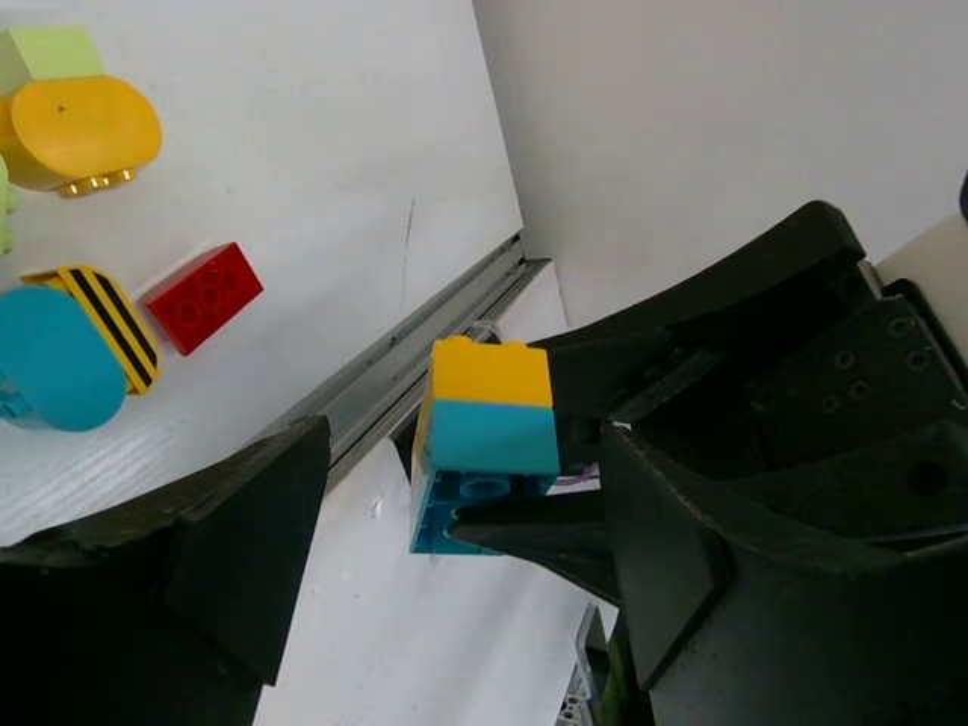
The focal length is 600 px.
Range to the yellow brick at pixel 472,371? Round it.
0.16 m

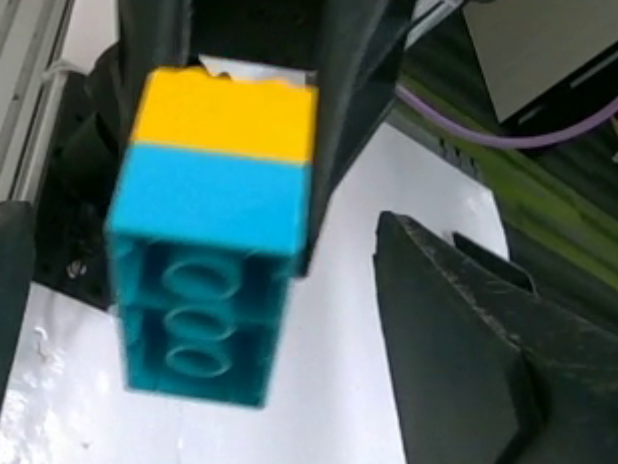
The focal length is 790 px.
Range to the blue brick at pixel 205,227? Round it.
0.13 m

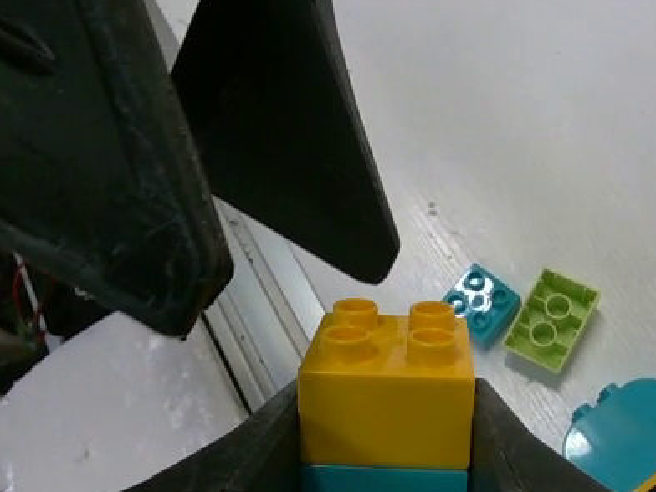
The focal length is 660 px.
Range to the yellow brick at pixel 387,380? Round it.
0.11 m

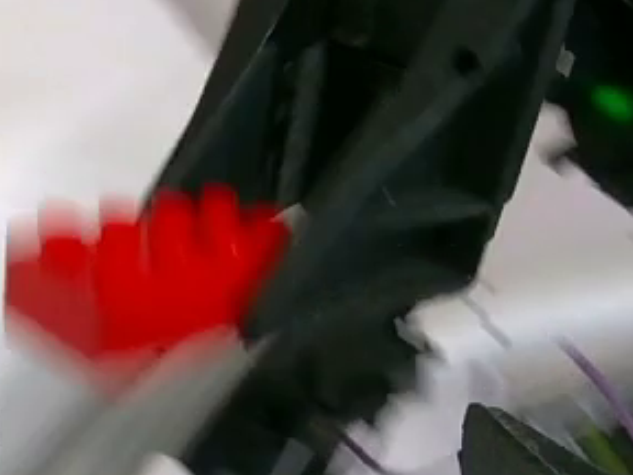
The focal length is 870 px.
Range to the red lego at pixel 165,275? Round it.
0.18 m

